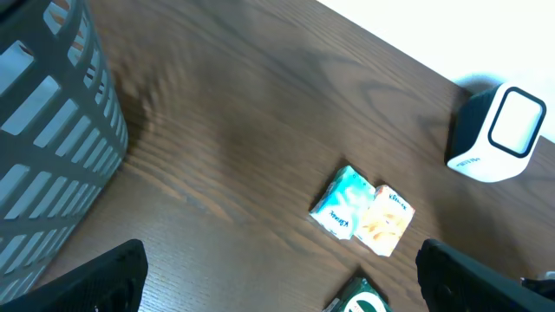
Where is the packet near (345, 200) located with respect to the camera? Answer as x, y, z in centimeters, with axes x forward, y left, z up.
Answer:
[33.2, -7.8, -5.1]
